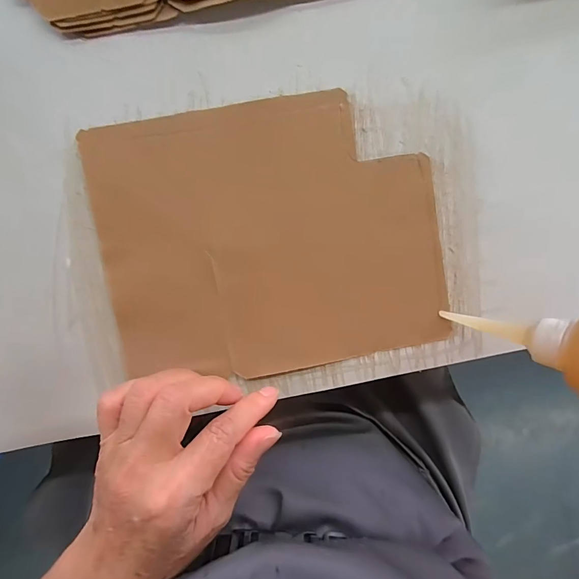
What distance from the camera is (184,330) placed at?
26.1cm

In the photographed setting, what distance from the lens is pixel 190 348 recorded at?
26.1cm

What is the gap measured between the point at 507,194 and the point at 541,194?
0.078 ft

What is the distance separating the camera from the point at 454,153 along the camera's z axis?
10.57 inches

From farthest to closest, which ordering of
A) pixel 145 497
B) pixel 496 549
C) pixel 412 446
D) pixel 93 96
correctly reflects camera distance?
pixel 496 549 > pixel 412 446 > pixel 93 96 > pixel 145 497

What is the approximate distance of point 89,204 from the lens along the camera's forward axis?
247 millimetres

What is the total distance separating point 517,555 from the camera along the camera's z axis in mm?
1055

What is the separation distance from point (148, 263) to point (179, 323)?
47mm

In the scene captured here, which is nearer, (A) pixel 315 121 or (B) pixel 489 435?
(A) pixel 315 121

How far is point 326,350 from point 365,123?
0.167 metres

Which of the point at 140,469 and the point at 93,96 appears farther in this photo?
the point at 93,96

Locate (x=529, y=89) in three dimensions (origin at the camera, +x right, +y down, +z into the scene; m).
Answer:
(0.178, -0.148, 0.269)

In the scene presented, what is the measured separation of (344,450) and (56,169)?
11.85 inches

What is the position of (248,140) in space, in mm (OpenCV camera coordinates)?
(-29, -106, 258)

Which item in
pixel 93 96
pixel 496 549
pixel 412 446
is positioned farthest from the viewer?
pixel 496 549

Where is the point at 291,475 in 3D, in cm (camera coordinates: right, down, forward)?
(0.1, 14.0, 27.3)

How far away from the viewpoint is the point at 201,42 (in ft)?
0.804

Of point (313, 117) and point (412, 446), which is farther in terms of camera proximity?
point (412, 446)

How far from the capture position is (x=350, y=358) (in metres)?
0.275

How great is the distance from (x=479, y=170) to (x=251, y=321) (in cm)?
20.4

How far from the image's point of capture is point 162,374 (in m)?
0.208

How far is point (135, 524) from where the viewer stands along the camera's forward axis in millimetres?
178

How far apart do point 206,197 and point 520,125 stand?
0.778ft
